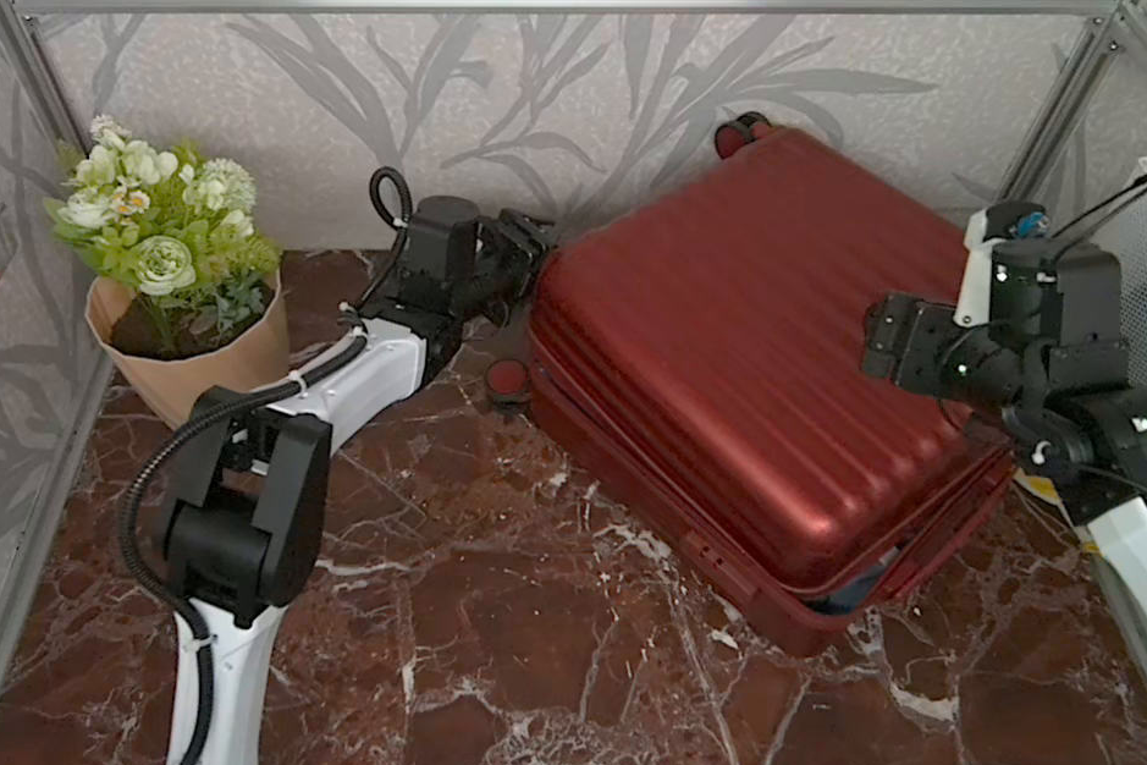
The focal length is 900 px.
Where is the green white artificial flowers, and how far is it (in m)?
(178, 227), 0.866 m
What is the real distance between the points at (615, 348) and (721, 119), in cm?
40.9
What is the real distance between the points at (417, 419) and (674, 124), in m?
0.485
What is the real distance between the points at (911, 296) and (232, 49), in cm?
78.0
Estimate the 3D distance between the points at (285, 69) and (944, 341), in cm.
77.4
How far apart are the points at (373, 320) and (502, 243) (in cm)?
19.7
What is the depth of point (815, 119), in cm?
111.5
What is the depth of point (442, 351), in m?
0.776
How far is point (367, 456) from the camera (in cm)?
103.2
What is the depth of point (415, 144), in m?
1.141
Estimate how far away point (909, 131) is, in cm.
112.9
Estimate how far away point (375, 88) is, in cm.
108.0
